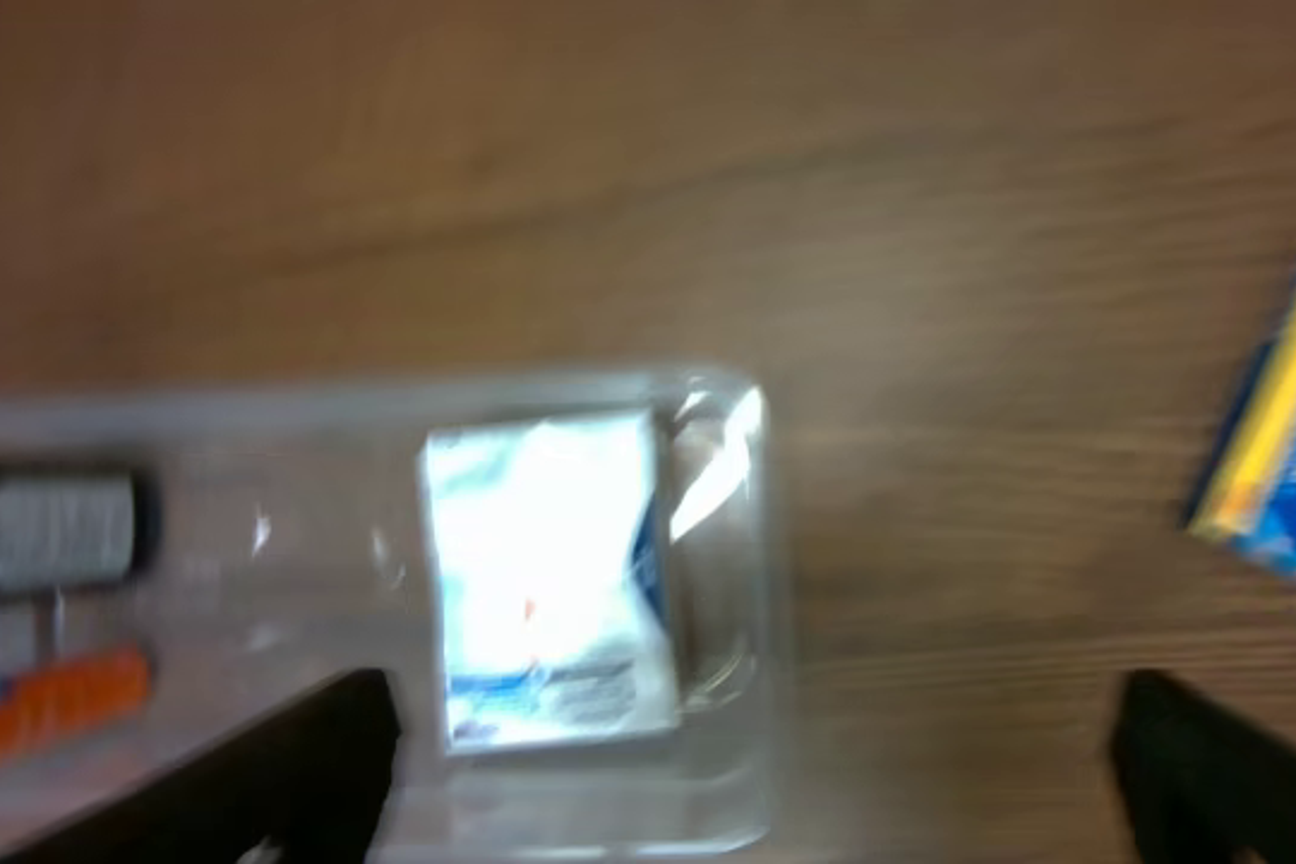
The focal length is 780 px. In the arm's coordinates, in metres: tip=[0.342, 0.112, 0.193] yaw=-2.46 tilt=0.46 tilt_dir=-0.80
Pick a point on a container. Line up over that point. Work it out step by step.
Container: at (284, 596)
Going straight down, the gripper lands at: (769, 533)
Error right in the image ≈ -0.195 m
Error up in the image ≈ -0.030 m
Image right, in the arm's axes = (cos(yaw), sin(yaw)) = (cos(-2.46), sin(-2.46)) = (-0.777, -0.630)
Image up, in the arm's axes = (-sin(yaw), cos(yaw)) = (0.630, -0.777)
Move = error right * image right + error up * image up = -0.195 * (-0.777, -0.630) + (-0.030) * (0.630, -0.777) = (0.133, 0.146) m
New position = tip + move = (0.342, 0.112) + (0.133, 0.146) = (0.475, 0.258) m
Length of the move = sqrt(0.133^2 + 0.146^2) = 0.197 m
Lined up before moving (within 0.02 m)? 0.197 >= 0.02, so no
